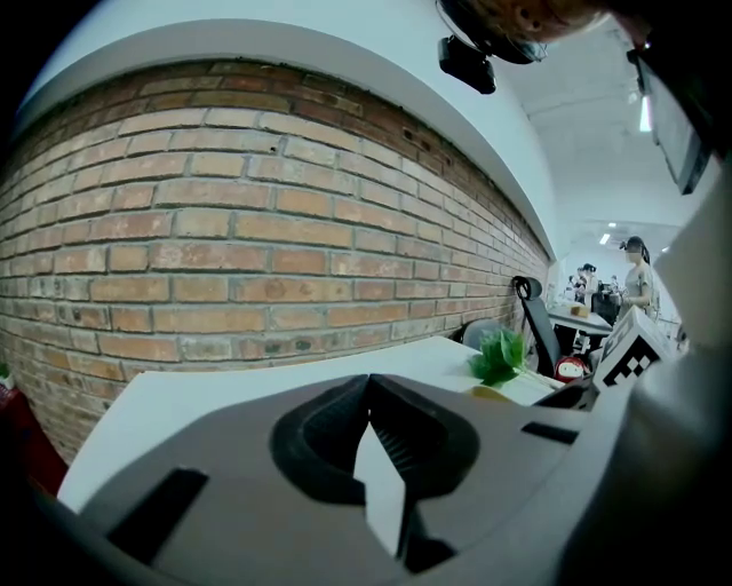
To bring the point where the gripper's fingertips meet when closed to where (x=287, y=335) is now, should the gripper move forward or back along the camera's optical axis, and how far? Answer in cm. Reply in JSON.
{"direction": "forward", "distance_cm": 21.6}

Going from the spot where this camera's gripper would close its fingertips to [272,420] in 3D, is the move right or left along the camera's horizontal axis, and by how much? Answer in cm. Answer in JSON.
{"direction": "left", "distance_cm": 4.5}

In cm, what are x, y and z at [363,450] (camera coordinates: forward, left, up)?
(16.3, 0.4, -18.8)

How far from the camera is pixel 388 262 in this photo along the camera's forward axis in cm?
42.1

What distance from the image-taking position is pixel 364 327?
16.25 inches

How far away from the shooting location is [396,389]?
86mm

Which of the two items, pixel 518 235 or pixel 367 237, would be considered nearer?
pixel 367 237

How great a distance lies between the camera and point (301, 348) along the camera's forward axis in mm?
343

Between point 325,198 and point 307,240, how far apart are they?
9.8 centimetres

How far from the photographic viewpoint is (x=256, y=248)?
0.912 feet

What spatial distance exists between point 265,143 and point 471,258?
2.394 ft

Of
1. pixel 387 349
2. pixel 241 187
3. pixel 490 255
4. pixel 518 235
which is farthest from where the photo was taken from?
pixel 518 235

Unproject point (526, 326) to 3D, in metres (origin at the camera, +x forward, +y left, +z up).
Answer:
(1.193, -1.420, -0.305)

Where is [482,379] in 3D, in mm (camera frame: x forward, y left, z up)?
(300, -242, -182)

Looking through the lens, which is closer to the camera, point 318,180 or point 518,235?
point 318,180

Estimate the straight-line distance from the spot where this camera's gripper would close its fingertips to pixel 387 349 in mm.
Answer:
352

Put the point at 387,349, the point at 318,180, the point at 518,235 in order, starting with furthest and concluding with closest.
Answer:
1. the point at 518,235
2. the point at 387,349
3. the point at 318,180

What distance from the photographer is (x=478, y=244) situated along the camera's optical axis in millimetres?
632

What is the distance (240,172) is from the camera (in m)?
0.238

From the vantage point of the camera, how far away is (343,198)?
13.52 inches

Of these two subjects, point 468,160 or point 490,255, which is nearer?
point 468,160

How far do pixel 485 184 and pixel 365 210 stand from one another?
2.230 ft

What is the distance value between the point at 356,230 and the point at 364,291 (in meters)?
0.139

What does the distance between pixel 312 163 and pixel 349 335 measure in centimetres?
38.8

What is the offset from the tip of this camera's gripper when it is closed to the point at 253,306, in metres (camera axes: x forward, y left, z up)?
(0.178, 0.219, 0.028)

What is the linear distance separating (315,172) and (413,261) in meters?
0.325

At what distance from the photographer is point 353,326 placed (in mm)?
399
